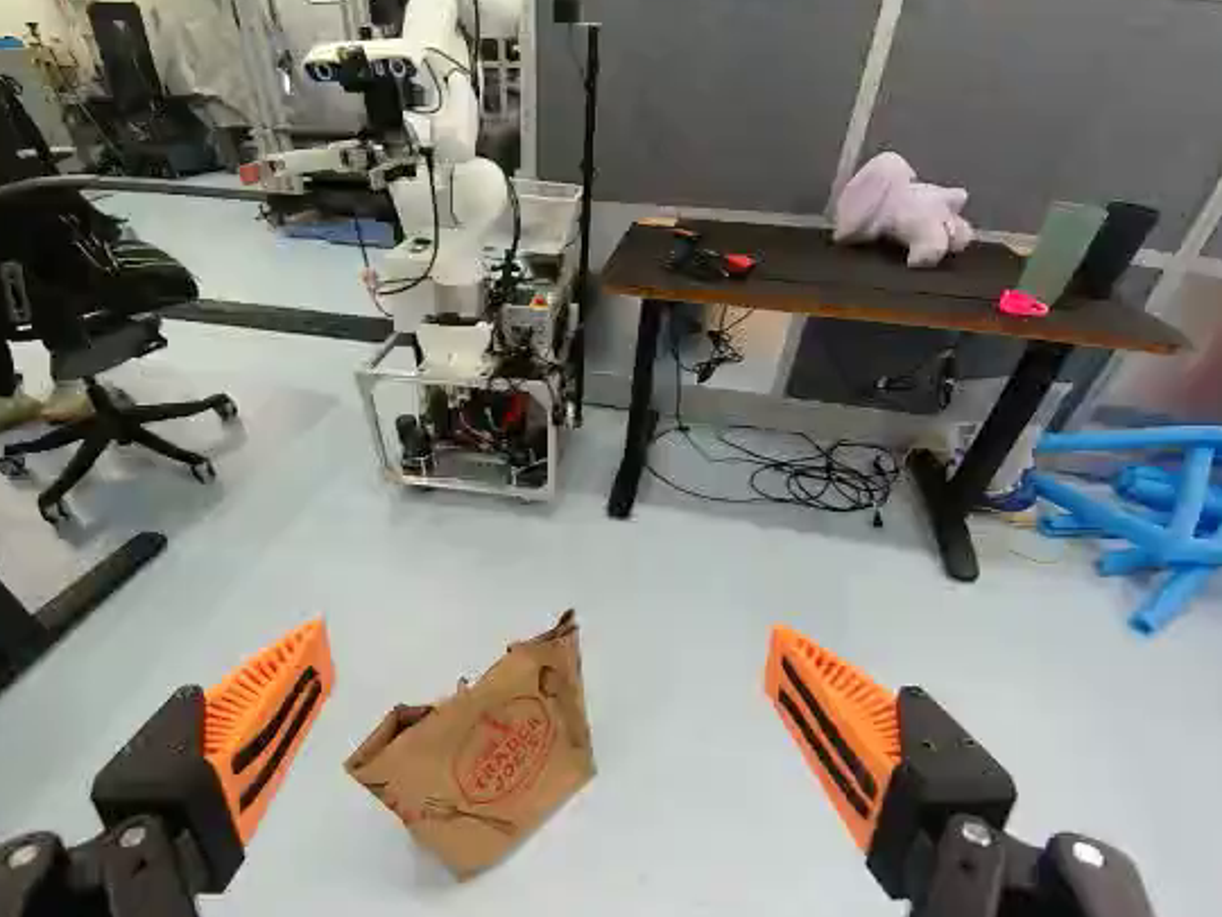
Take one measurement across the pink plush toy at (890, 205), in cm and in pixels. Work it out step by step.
Physical span ≈ 30.0 cm
Endpoints: (845, 190), (972, 233)
Span in pixels = √((972 - 845)² + (233 - 190)²) = 134 px
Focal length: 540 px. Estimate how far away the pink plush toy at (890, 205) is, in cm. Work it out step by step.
Depth = focal length · physical span / span in pixels = 540 · 30.0 / 134 = 120.9 cm
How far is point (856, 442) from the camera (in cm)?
181.8
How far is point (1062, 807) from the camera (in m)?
0.951
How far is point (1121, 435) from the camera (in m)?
1.595
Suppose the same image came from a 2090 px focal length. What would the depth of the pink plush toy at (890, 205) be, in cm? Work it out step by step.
Depth = focal length · physical span / span in pixels = 2090 · 30.0 / 134 = 467.9 cm
